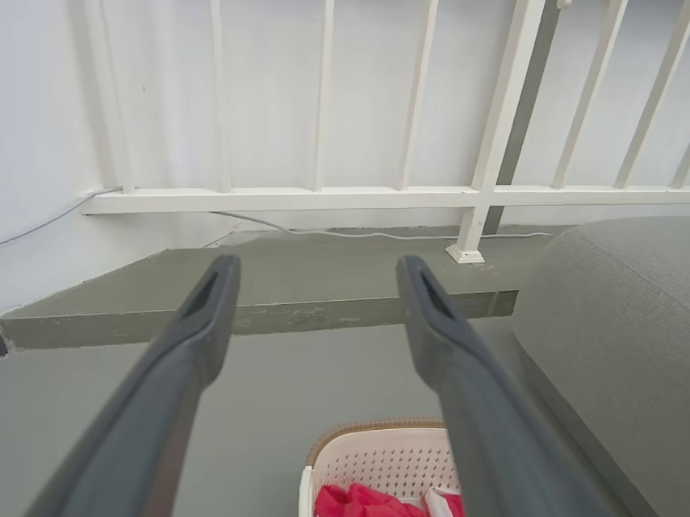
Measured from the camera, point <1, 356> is 668 mm away.
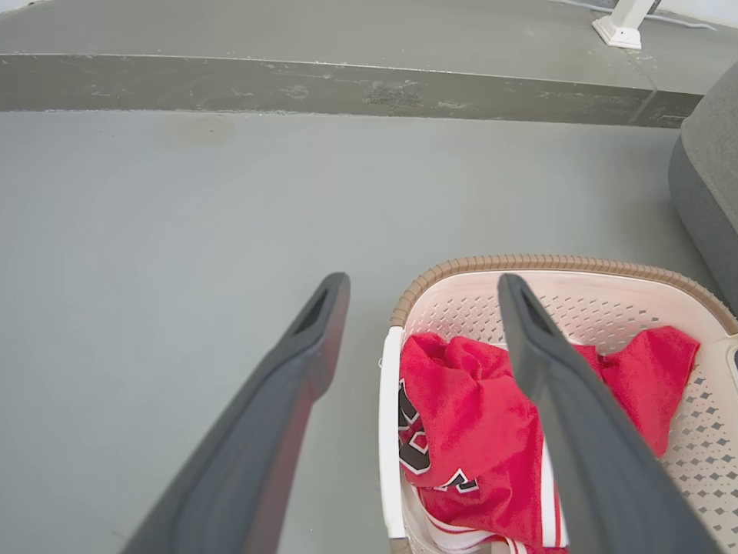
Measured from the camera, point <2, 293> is 380 mm away.
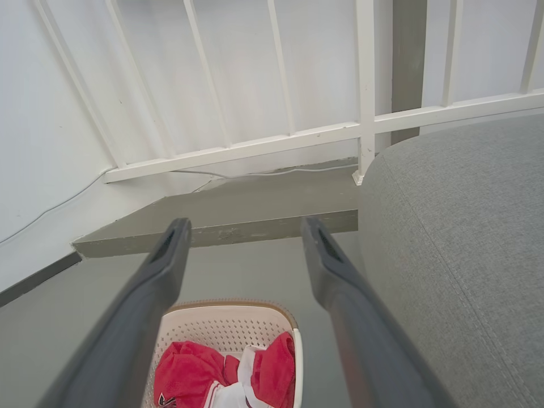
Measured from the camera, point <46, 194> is 791 mm away.
